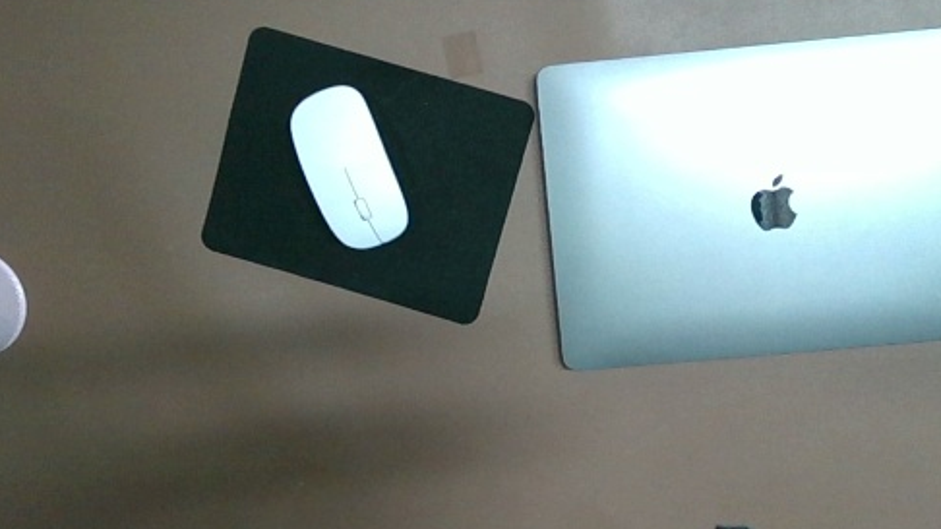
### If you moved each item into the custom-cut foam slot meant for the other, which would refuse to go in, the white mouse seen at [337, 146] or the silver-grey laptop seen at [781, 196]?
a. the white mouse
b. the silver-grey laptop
b

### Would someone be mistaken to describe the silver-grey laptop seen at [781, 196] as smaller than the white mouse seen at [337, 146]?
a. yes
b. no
a

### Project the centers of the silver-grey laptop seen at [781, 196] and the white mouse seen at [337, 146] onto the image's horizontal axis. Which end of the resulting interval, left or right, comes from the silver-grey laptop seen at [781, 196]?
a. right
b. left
a

